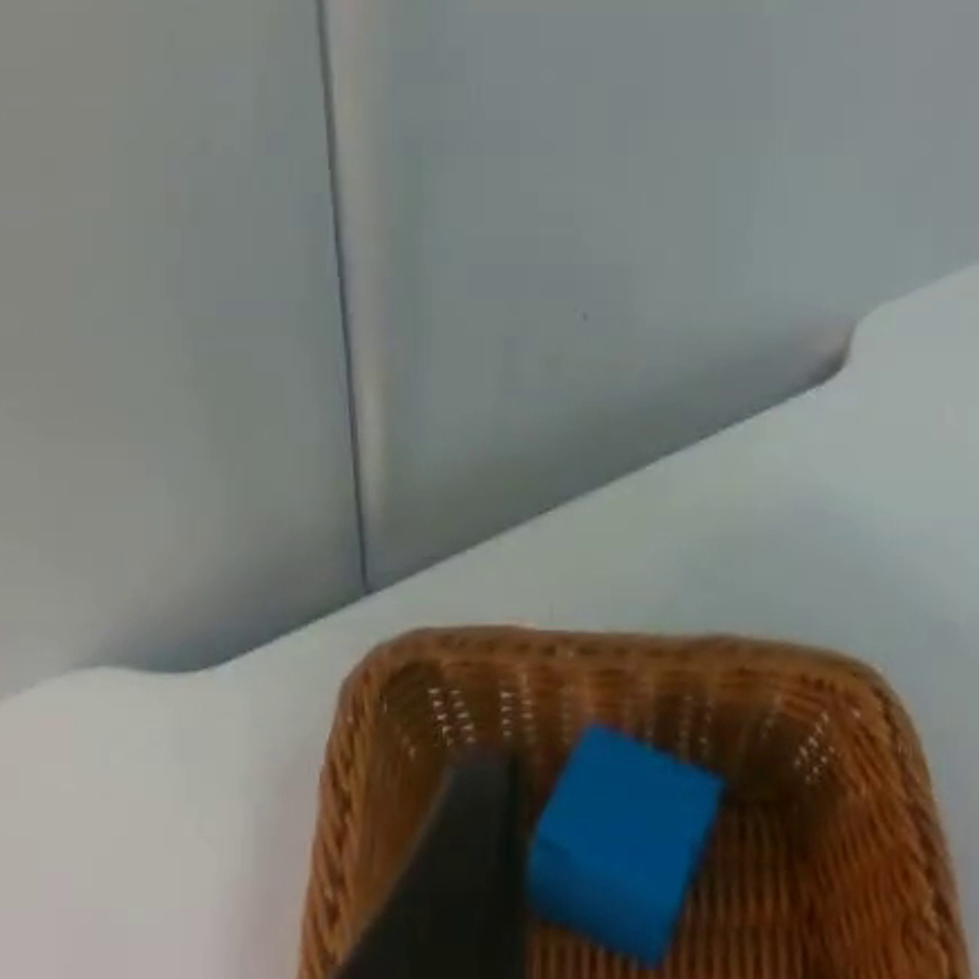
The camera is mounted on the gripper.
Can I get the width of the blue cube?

approx. 5 cm

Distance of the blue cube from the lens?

approx. 43 cm

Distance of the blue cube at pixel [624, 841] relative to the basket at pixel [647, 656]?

approx. 7 cm

